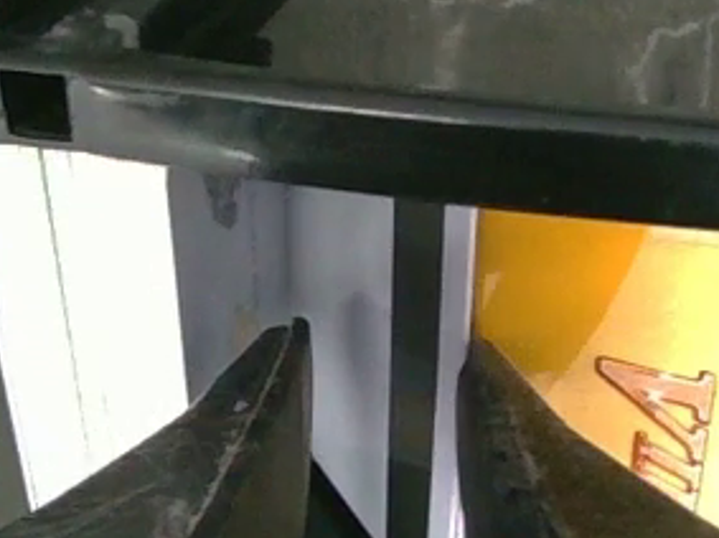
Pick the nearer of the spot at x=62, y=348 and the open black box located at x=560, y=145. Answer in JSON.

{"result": "open black box located at x=560, y=145"}

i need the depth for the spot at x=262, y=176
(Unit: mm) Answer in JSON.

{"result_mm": 102}

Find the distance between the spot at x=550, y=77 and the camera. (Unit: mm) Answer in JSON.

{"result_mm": 111}

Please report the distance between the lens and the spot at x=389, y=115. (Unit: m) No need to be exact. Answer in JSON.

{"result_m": 0.10}

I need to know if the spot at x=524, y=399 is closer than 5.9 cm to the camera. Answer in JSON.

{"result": false}

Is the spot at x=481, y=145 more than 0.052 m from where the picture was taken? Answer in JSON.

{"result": true}

